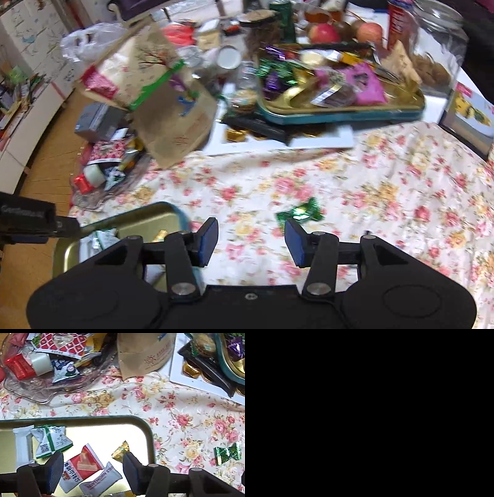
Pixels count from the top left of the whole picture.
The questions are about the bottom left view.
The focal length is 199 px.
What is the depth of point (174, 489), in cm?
8.8
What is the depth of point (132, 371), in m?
0.341
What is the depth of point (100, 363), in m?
0.352
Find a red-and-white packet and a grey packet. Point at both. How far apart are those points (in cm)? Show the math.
Red-and-white packet: at (83, 467), depth ≈ 29.9 cm
Grey packet: at (101, 481), depth ≈ 28.9 cm
Difference across the image ≈ 3.4 cm
Depth difference = 29.9 - 28.9 = 1.0 cm
Distance = sqrt(difference across the image^2 + depth difference^2) = sqrt(3.4^2 + 1.0^2) = 3.5 cm
